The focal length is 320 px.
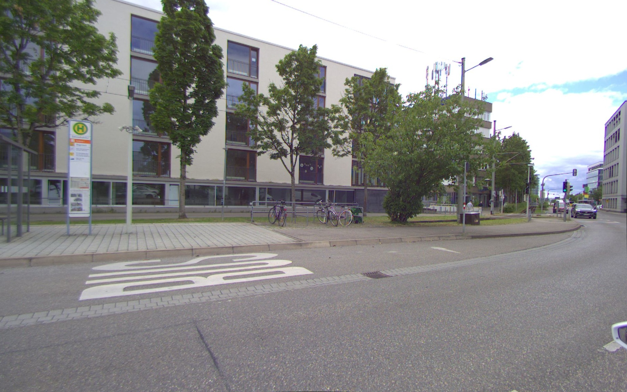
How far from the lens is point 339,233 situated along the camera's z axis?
1096 cm

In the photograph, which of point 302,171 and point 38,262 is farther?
point 302,171

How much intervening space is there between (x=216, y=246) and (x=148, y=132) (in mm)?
18031

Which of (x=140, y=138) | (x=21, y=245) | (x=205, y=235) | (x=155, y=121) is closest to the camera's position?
(x=21, y=245)

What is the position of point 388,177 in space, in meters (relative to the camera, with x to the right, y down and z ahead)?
(3.31, -0.90, 14.61)

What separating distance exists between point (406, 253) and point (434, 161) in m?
6.26

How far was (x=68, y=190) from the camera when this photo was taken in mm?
8903

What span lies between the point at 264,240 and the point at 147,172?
1738 cm

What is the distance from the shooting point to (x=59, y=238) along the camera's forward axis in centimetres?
799

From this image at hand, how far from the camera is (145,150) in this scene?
73.6ft

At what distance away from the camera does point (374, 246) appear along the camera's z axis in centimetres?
968

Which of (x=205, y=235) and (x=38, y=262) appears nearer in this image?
(x=38, y=262)

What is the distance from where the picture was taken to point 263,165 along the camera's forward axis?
26.7 m

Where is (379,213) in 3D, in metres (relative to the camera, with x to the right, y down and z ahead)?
(5.07, 1.13, 25.46)

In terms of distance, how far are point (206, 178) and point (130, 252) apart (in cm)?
1659

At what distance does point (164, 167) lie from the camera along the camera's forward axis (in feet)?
83.7

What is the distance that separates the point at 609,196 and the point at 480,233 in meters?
79.6

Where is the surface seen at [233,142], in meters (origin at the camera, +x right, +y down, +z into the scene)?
(-6.57, -4.25, 25.50)

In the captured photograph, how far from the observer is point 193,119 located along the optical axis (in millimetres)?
16975

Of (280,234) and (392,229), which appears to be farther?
(392,229)

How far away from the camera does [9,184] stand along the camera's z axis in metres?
7.83

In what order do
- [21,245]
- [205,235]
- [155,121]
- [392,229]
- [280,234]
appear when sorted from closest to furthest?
[21,245]
[205,235]
[280,234]
[392,229]
[155,121]

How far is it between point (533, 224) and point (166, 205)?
75.1ft
